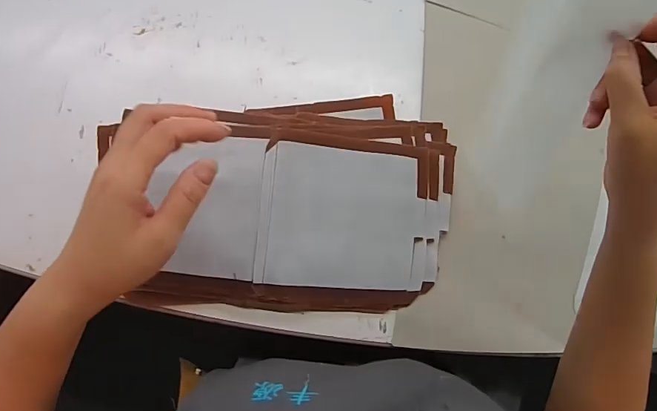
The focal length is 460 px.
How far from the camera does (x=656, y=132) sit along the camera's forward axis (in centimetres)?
18.2

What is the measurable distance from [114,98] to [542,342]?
0.455 metres

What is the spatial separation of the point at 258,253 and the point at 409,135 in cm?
15.7

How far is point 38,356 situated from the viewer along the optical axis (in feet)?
0.743

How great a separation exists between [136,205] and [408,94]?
0.255 metres

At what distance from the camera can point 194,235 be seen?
0.322 meters

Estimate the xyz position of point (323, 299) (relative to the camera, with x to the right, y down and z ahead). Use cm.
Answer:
(-0.2, 7.1, 34.1)

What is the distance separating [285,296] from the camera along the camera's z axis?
33.3 cm

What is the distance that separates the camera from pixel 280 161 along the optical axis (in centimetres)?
33.3

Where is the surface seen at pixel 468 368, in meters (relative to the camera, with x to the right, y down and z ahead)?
(0.166, 0.187, 0.487)

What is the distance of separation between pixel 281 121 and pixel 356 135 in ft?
0.198

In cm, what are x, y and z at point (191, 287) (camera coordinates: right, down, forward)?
(-10.1, 6.2, 32.6)

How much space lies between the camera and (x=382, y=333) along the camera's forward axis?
1.178 feet

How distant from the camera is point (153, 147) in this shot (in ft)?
0.744

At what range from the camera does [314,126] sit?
348 millimetres

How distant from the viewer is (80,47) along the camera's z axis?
1.102ft
